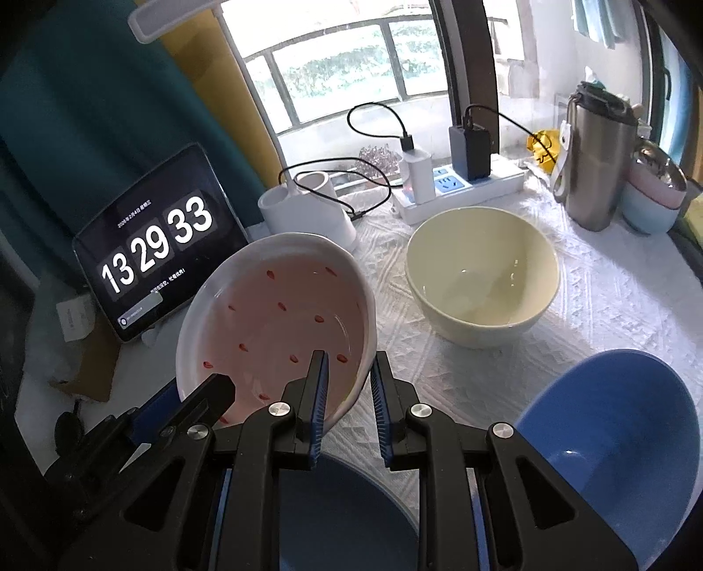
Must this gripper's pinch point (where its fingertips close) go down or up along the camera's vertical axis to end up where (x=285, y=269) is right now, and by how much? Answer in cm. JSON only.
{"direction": "up", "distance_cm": 4.7}

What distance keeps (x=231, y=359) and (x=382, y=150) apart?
1.64m

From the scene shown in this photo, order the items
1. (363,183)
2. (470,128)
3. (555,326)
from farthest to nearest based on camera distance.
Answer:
(363,183) > (470,128) > (555,326)

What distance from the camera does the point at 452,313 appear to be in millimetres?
220

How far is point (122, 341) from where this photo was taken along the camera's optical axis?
30.8 cm

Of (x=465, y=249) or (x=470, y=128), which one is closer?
(x=465, y=249)

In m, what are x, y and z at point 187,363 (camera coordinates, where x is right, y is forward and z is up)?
(-0.093, 0.133, -0.044)

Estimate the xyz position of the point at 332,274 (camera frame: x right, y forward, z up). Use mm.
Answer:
(-8, 148, 7)

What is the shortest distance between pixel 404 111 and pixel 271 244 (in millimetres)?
1735

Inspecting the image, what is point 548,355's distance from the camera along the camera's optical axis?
16.9 cm

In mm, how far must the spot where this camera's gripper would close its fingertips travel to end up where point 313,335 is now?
48

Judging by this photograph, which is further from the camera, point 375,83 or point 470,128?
point 375,83

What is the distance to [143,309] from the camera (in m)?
0.28

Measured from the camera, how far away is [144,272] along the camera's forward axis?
0.28m

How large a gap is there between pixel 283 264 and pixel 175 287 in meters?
0.22

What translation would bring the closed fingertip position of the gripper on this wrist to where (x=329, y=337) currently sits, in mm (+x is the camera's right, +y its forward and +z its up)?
(-13, 37, 5)

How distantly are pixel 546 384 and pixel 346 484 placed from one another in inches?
6.37

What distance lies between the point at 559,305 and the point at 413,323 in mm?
141

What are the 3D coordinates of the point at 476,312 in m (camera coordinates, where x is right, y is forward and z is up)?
(0.110, 0.213, -0.022)

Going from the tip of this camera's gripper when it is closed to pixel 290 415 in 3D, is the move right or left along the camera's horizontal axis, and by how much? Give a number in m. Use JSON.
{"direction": "left", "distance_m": 0.019}

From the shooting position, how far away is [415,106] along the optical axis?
1444 mm

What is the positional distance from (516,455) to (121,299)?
0.42 metres

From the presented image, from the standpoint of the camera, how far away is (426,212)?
0.971 feet

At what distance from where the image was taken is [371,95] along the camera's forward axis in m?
1.49

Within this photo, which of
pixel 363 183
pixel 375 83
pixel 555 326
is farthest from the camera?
pixel 375 83

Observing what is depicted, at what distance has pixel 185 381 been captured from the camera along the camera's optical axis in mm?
124

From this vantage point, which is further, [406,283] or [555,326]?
[406,283]
